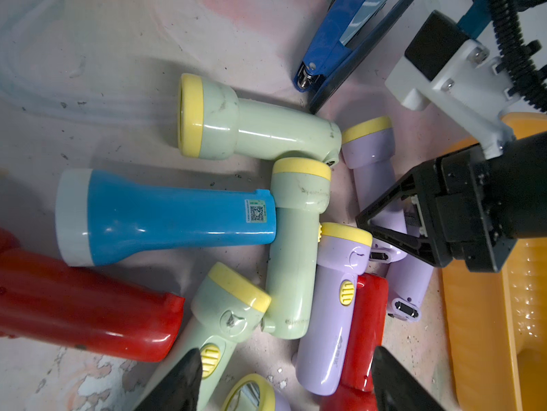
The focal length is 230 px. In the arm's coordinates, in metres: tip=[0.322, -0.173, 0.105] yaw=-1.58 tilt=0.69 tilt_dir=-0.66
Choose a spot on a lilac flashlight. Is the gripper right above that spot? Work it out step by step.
Lilac flashlight: at (343, 253)
Where the gripper would land: (249, 312)
Offset right in the image ≈ 0.075 m
Offset up in the image ≈ 0.030 m
Image right, in the arm's axes = (cos(yaw), sin(yaw)) = (cos(-1.58), sin(-1.58)) = (-0.009, -1.000)
Image up, in the arm's axes = (-sin(yaw), cos(yaw)) = (1.000, -0.009)
Move = offset right · image right + offset up · image up = 0.075 · (-0.009, -1.000) + 0.030 · (1.000, -0.009) = (0.029, -0.075) m
Target = tip + move = (0.322, -0.173) + (0.029, -0.075) = (0.351, -0.248) m
Distance to move = √(0.029² + (-0.075)²) = 0.080 m
Lined up (within 0.02 m)? 0.080 ≥ 0.02, so no
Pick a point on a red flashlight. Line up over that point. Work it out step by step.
Red flashlight: at (29, 296)
Where the gripper would land: (249, 312)
Offset right in the image ≈ -0.101 m
Offset up in the image ≈ 0.017 m
Image right, in the arm's axes = (cos(yaw), sin(yaw)) = (cos(-1.58), sin(-1.58)) = (-0.009, -1.000)
Image up, in the arm's axes = (-sin(yaw), cos(yaw)) = (1.000, -0.009)
Move = offset right · image right + offset up · image up = -0.101 · (-0.009, -1.000) + 0.017 · (1.000, -0.009) = (0.018, 0.101) m
Target = tip + move = (0.322, -0.173) + (0.018, 0.101) = (0.340, -0.072) m
Distance to move = √(0.018² + 0.101²) = 0.103 m
Lined up to begin with (within 0.02 m)? 0.103 ≥ 0.02, so no
